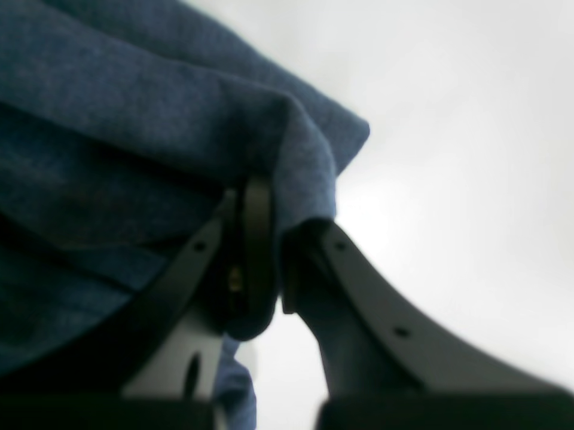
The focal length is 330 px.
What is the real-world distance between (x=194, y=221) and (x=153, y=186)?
21 mm

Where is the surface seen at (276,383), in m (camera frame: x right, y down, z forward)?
(-0.007, 0.113, 0.219)

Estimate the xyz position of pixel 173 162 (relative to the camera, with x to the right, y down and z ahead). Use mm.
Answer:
(-44, -20, 125)

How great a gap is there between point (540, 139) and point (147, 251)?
0.912 feet

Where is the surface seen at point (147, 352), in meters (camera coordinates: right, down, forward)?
(-0.023, 0.022, 0.052)

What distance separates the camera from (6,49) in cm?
10.2

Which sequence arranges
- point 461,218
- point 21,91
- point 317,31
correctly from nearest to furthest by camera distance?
point 21,91, point 317,31, point 461,218

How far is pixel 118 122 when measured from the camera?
0.383 feet

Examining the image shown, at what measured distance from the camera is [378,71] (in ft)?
0.61

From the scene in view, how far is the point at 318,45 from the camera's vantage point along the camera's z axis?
6.62 inches

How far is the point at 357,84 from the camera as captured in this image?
0.597 feet

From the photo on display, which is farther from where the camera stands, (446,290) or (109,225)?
(446,290)

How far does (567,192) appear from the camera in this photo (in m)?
0.28

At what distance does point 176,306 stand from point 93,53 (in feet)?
0.33

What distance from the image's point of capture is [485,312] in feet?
0.93

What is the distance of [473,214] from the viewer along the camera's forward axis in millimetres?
243

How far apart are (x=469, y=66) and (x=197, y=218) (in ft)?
0.63

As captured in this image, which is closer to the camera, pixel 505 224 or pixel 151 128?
pixel 151 128

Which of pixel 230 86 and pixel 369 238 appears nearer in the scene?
pixel 230 86

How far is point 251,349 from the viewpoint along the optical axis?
20.4 centimetres

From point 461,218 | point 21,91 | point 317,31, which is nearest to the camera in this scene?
point 21,91

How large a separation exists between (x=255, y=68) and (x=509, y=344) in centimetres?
33.2
